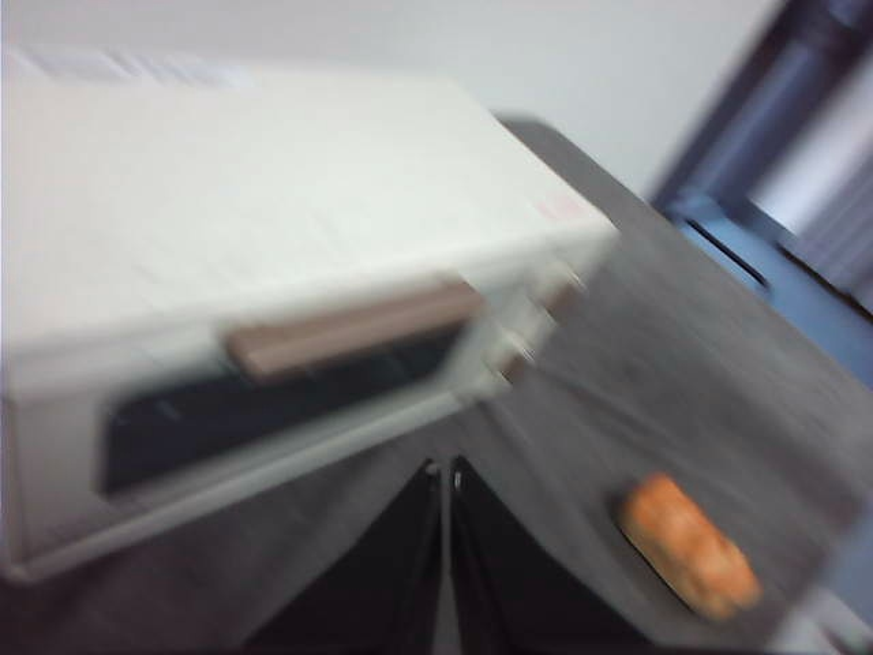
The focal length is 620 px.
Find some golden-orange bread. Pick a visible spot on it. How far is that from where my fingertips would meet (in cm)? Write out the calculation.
Where the fingertips would meet: at (451, 477), depth ~ 12.3 cm
Golden-orange bread: at (685, 545), depth ~ 46.6 cm
Forward = object depth - fingertip depth = 46.6 - 12.3 = 34.3 cm
Right of the fingertips ~ 17.7 cm
Down from the fingertips ~ 13.3 cm
Distance = sqrt(forward**2 + right**2 + down**2) = sqrt(34.3**2 + 17.7**2 + 13.3**2) = 40.8 cm
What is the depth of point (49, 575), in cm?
33.5
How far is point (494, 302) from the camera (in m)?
0.405
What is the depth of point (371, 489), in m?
0.447
